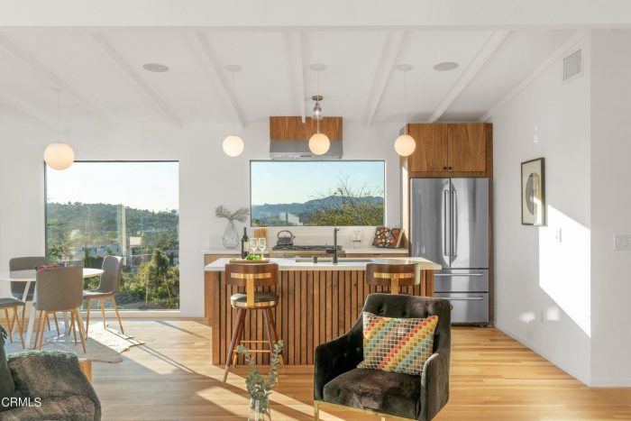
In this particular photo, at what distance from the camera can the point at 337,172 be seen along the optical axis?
23.6 ft

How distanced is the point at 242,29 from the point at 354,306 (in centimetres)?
267

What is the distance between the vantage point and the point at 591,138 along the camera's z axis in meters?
3.90

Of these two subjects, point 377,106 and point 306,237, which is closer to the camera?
point 377,106

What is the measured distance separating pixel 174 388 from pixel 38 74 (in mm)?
3189

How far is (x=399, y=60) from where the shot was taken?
4.42 meters

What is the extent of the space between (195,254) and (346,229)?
7.15 feet

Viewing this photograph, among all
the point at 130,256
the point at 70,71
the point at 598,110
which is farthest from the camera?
the point at 130,256

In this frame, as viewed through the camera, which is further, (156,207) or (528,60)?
(156,207)

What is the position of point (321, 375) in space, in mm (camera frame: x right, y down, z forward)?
(33, 916, 2734)

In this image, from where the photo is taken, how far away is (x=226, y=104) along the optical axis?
591 centimetres

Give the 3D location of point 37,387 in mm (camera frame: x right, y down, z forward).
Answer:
(-1331, 845, 2357)

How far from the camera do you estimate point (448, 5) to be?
302cm

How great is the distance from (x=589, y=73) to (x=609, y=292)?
1.74 metres

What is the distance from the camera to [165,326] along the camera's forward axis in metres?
6.23

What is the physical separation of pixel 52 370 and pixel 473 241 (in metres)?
5.04

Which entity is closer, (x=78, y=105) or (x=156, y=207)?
(x=78, y=105)

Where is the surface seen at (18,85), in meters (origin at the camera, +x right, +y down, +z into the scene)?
(-3.08, -1.30, 5.11)

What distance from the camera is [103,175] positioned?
278 inches

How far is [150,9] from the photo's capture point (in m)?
3.00

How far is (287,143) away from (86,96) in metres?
2.46

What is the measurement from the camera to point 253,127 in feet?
23.1

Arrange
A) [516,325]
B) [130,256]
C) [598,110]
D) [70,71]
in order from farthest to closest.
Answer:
[130,256]
[516,325]
[70,71]
[598,110]
